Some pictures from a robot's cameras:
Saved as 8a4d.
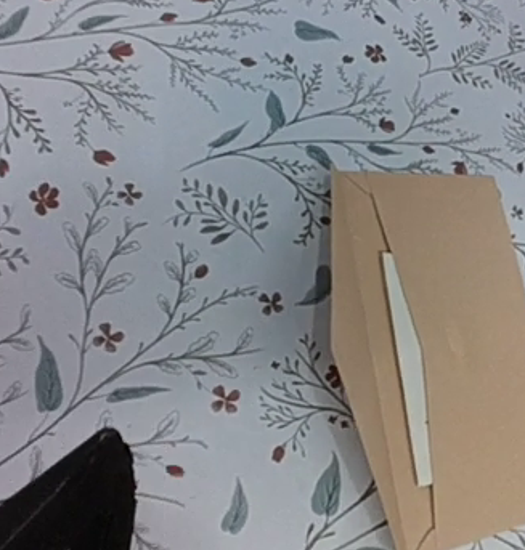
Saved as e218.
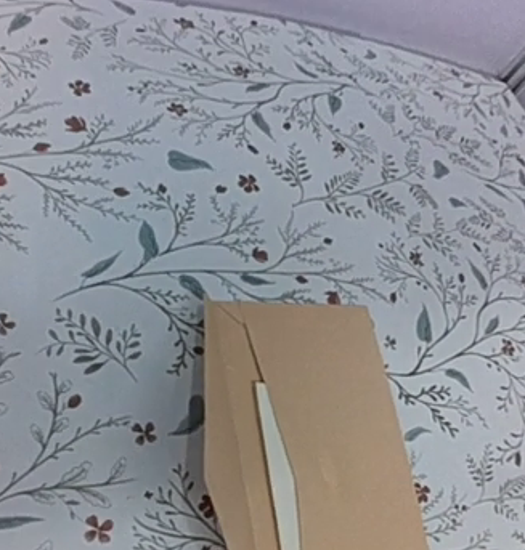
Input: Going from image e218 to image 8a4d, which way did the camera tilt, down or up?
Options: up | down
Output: down
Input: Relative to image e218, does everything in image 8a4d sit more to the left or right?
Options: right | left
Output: right
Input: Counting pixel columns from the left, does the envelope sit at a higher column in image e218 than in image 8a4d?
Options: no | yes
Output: no
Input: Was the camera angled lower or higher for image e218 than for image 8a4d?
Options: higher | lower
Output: higher
